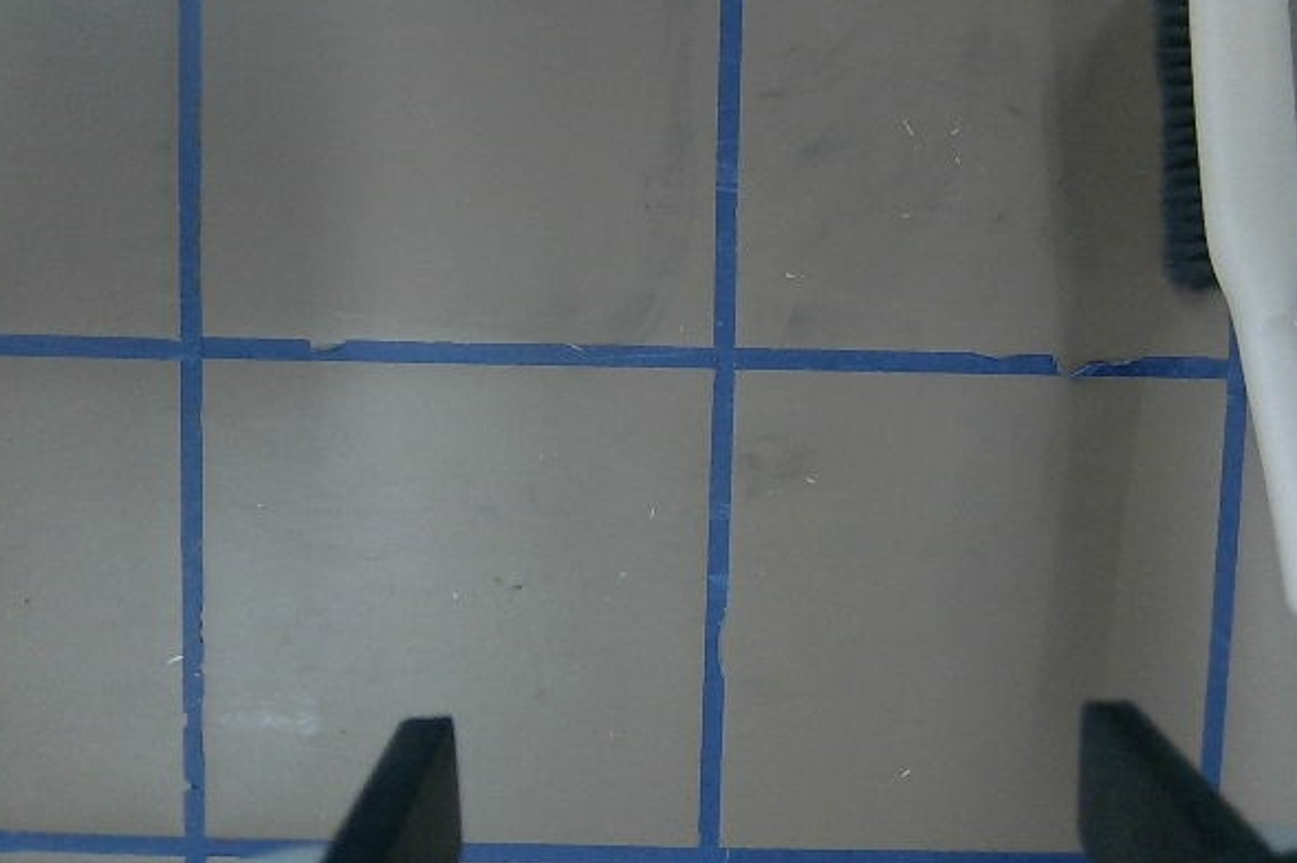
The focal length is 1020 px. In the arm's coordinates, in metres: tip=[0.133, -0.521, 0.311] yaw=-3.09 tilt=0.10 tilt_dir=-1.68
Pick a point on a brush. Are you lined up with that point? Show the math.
Brush: at (1254, 227)
Spot straight below the gripper: (707, 485)
Offset right in the image ~ 0.222 m
Offset up in the image ~ 0.106 m
Image right, in the arm's axes = (cos(yaw), sin(yaw)) = (cos(-3.09), sin(-3.09)) = (-0.999, -0.052)
Image up, in the arm's axes = (-sin(yaw), cos(yaw)) = (0.052, -0.999)
Move = offset right * image right + offset up * image up = 0.222 * (-0.999, -0.052) + 0.106 * (0.052, -0.999) = (-0.216, -0.117) m
New position = tip + move = (0.133, -0.521) + (-0.216, -0.117) = (-0.083, -0.638) m
Distance to move = sqrt((-0.216)**2 + (-0.117)**2) = 0.246 m
Lined up (within 0.02 m)? 0.246 >= 0.02, so no
